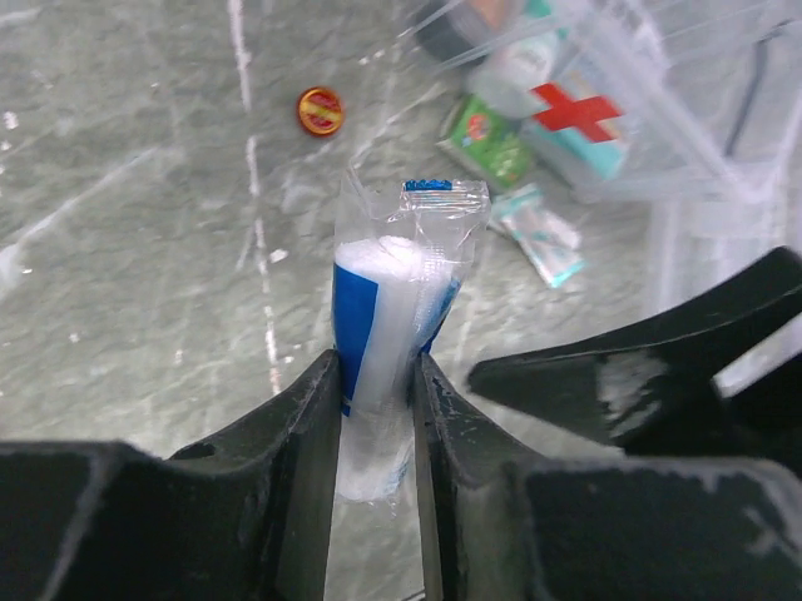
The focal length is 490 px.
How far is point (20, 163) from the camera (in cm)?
21.1
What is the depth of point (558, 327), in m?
0.39
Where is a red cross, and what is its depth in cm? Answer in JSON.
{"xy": [574, 110], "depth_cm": 27.6}
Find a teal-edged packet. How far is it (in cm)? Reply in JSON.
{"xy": [535, 233], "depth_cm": 34.4}
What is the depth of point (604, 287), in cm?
40.7
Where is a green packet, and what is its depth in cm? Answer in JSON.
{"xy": [489, 140], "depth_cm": 30.3}
